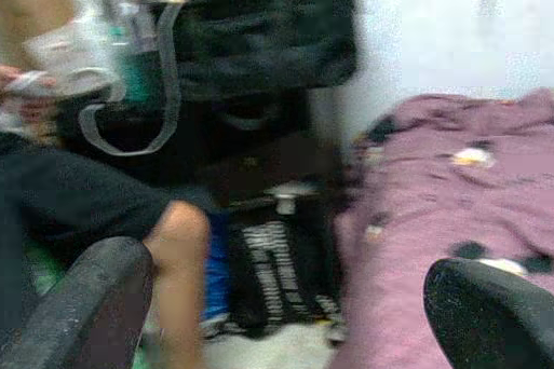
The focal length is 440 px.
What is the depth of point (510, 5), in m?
1.10
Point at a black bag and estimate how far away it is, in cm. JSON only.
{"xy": [265, 37], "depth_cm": 90.7}
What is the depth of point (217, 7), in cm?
90.3
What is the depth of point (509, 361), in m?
0.07
